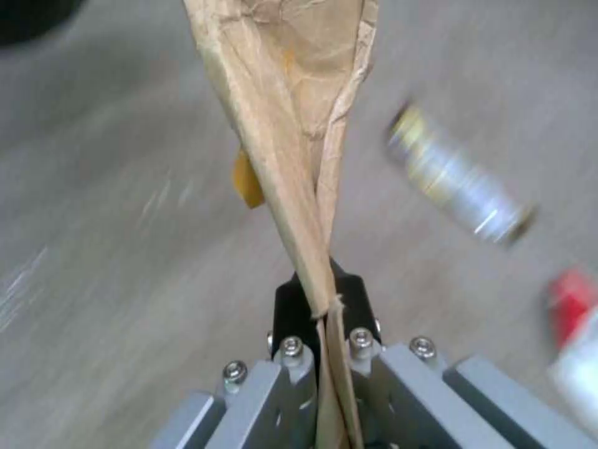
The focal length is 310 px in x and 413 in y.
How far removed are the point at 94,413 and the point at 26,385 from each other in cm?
5.8

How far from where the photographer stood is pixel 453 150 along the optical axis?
422 millimetres

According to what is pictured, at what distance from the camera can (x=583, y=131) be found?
1.603 feet

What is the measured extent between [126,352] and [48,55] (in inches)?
14.23

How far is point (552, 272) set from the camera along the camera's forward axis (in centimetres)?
35.2

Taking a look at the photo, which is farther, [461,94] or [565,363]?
[461,94]

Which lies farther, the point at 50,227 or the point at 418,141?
the point at 418,141

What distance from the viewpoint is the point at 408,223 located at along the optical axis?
35.9 centimetres

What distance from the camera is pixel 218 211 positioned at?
33.6 centimetres

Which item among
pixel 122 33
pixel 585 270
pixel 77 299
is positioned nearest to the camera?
pixel 77 299

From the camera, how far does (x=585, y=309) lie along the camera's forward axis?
0.310 m

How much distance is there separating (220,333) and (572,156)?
1.752ft

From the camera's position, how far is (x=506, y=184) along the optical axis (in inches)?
16.01

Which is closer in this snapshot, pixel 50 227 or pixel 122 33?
pixel 50 227

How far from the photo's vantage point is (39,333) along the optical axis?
25.6 cm

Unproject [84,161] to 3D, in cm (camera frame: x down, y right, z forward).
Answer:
(-5.0, -24.2, 34.4)

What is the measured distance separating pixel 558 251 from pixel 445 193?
14.0 cm

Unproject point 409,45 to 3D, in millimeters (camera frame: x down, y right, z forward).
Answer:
(-237, 200, 550)

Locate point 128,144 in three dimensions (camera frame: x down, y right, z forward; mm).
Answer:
(-67, -203, 364)

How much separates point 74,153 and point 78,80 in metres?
0.106

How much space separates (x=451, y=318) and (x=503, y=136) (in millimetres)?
273

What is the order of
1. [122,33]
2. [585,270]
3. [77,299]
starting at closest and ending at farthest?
[77,299]
[585,270]
[122,33]

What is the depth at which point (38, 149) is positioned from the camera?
1.131ft
